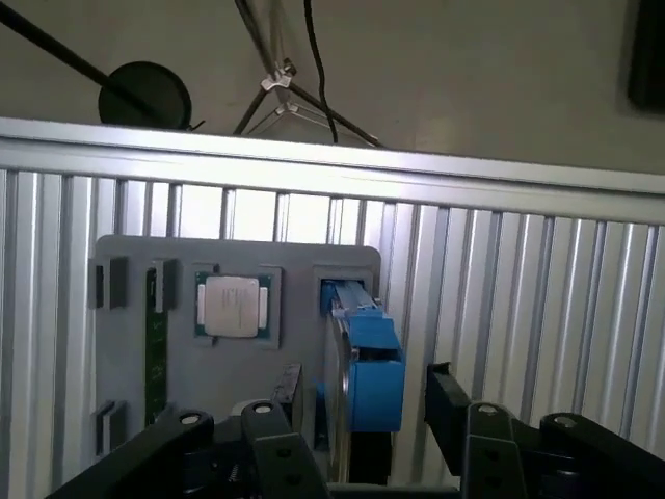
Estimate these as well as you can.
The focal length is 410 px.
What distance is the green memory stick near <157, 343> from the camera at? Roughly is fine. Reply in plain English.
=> Somewhere near 28 cm.
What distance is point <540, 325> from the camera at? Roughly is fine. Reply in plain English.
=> Somewhere near 31 cm.
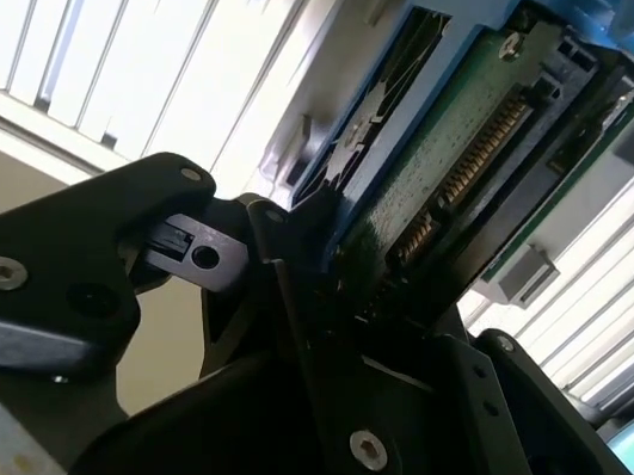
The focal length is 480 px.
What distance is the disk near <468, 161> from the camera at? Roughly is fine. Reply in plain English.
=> Somewhere near 10 cm.
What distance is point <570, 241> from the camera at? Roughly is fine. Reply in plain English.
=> Somewhere near 31 cm.
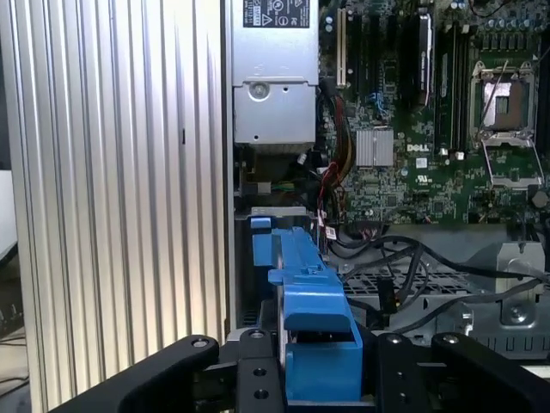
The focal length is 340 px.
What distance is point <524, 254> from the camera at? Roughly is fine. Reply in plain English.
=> Somewhere near 34 cm.
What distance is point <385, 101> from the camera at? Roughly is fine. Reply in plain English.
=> Somewhere near 41 cm.
